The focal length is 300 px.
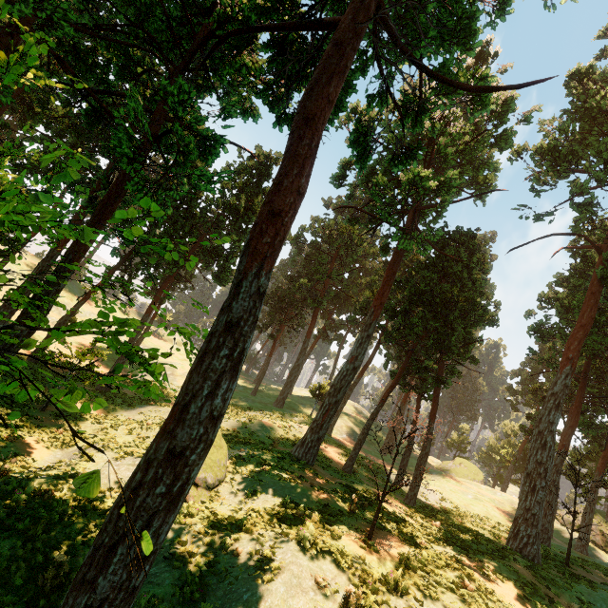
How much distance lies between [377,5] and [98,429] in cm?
2398

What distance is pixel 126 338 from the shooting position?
156 feet

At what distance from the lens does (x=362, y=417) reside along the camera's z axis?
57156 mm

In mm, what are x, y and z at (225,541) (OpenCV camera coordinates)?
(-2530, 7651, 9812)

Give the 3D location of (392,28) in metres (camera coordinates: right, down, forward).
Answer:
(2.52, -7.79, 8.61)

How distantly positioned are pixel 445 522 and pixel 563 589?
6.18m

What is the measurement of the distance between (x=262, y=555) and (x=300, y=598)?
5.38ft

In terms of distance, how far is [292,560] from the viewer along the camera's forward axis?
9.12 metres

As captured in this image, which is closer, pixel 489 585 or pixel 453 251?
pixel 489 585

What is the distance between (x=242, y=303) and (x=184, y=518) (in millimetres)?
10267

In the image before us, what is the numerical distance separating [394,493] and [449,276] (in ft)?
60.8

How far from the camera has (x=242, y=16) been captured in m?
13.2

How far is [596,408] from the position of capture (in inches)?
1329

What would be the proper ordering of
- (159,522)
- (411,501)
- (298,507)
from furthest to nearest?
(411,501) → (298,507) → (159,522)

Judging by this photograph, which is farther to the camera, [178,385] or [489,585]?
[178,385]

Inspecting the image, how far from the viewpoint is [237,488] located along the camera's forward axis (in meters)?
13.6

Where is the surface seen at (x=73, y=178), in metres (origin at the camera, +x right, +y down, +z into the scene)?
(-3.34, -1.82, 4.40)

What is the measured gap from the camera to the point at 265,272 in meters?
5.44

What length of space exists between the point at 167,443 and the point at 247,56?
16.8 metres

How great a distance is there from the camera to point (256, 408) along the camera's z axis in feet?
126

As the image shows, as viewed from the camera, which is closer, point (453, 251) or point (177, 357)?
point (453, 251)

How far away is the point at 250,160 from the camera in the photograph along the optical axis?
33.7 m

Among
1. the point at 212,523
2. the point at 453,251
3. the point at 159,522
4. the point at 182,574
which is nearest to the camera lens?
the point at 159,522
